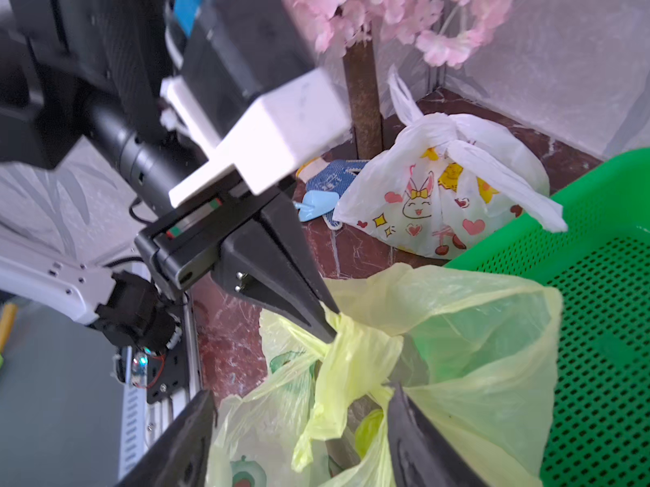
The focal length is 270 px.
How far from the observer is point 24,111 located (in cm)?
12.8

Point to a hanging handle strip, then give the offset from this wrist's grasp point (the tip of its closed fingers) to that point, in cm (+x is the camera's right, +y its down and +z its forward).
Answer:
(334, 404), offset (1.4, 2.8, 4.9)

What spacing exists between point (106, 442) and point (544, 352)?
0.552 metres

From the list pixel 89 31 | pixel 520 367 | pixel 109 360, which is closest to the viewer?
pixel 89 31

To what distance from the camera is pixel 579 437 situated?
29.3 centimetres

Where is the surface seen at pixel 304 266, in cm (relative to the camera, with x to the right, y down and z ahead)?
(-1.2, 1.2, 15.0)

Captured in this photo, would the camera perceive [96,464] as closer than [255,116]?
No

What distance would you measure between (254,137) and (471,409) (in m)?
0.178

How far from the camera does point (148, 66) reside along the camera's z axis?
127 millimetres

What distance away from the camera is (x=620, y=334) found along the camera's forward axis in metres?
0.335

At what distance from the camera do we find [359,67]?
0.455 metres

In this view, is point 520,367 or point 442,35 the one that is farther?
point 442,35

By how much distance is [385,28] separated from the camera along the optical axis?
37.8cm

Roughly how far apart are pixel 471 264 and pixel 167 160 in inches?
12.40

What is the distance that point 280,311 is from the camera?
168 mm

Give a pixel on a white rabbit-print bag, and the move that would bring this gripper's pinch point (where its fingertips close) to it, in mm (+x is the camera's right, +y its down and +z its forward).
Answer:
(440,199), offset (166, -108, 302)

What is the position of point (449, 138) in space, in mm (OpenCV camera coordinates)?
(155, -124, 365)

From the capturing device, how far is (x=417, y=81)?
0.726 m

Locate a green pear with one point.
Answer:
(368, 426)

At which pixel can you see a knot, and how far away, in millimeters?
[445, 134], 365 millimeters

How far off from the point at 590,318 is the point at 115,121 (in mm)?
495
